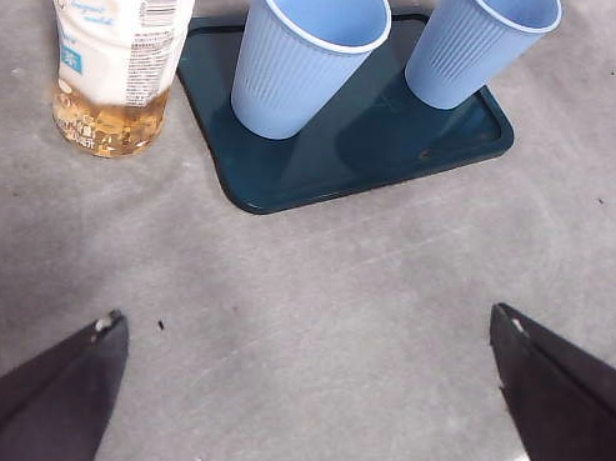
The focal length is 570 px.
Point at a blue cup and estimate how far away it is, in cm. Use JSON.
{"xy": [496, 15], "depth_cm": 38.2}
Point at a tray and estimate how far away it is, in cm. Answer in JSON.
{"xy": [374, 138], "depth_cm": 43.1}
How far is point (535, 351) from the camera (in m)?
0.10
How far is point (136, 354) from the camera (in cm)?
30.0
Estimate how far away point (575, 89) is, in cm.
56.9
